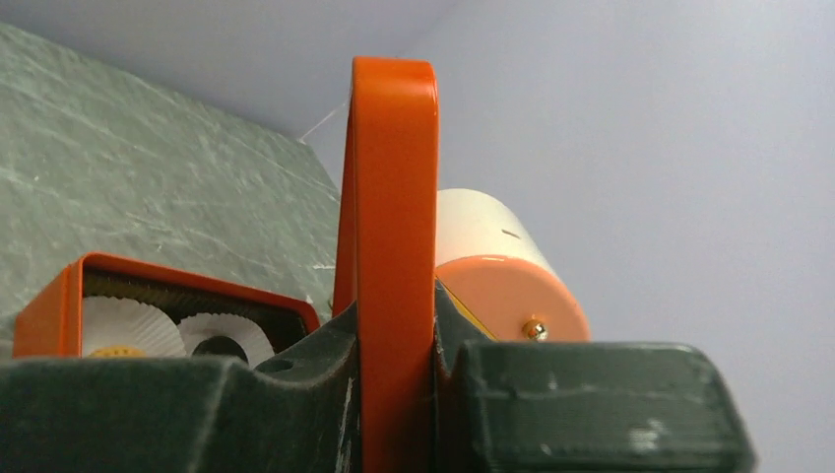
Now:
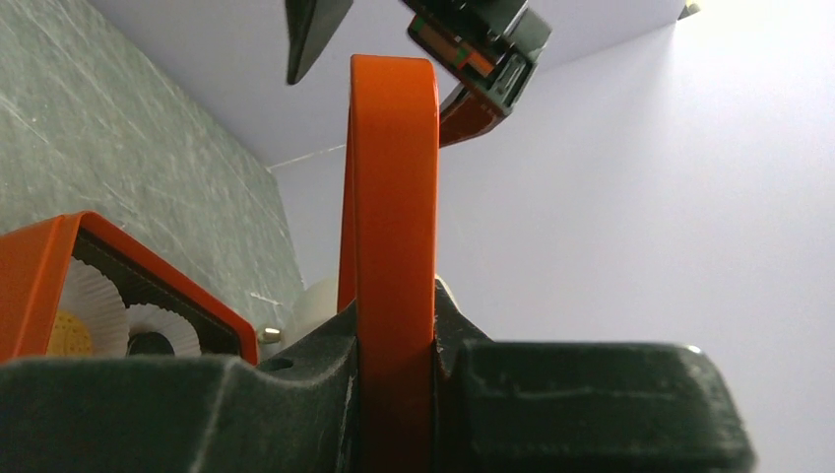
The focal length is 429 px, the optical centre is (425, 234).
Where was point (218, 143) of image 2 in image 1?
[236, 133]
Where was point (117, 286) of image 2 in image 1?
[161, 307]
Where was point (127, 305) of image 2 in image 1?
[177, 322]
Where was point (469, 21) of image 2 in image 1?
moved
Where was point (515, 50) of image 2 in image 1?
moved
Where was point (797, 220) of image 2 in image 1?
out of view
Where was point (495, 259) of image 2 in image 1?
[552, 155]
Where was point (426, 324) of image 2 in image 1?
on the gripper
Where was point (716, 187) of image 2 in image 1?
out of view
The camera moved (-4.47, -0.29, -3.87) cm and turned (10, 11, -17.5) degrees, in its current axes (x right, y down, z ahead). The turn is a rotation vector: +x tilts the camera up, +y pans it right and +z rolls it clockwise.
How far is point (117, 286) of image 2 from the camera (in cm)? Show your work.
In image 1: (161, 307)
Lens distortion: small
Without the rotation = (161, 307) rotated by (-10, -11, 17.5) degrees = (-5, 289)
Parallax in x = -5 - 117 = -122 px
Pixels from centre = -5 - 425 = -430 px
Depth = (focal length * move right - pixels from centre * move ahead) / parallax = (429 * (-4.47) - (-430) * (-3.87)) / (-122) = (-1917.63 - 1664.1) / (-122) = -3581.73 / (-122) = 29.4 cm
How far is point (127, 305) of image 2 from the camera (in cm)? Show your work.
In image 1: (177, 322)
Lens distortion: small
Without the rotation = (177, 322) rotated by (-10, -11, 17.5) degrees = (7, 312)
Parallax in x = 7 - 127 = -120 px
Pixels from centre = 7 - 425 = -418 px
Depth = (focal length * move right - pixels from centre * move ahead) / parallax = (429 * (-4.47) - (-418) * (-3.87)) / (-120) = (-1917.63 - 1617.66) / (-120) = -3535.29 / (-120) = 29.5 cm
